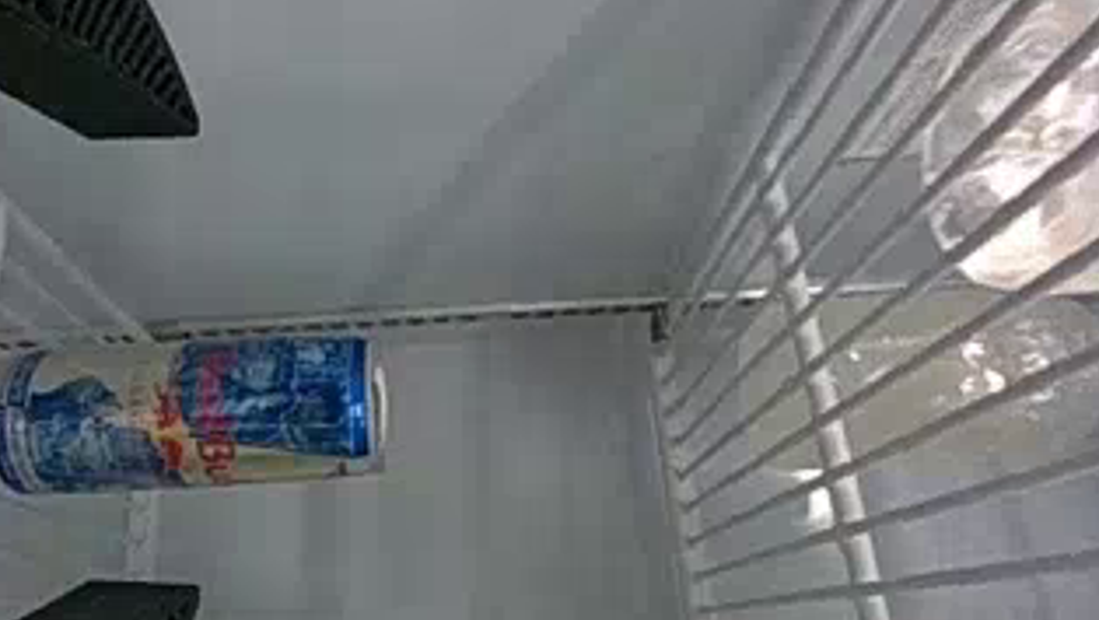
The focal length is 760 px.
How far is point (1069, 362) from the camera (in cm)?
13.9
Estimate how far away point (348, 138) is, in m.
0.271
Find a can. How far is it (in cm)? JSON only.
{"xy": [208, 415], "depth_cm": 25.6}
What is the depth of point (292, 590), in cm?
40.5
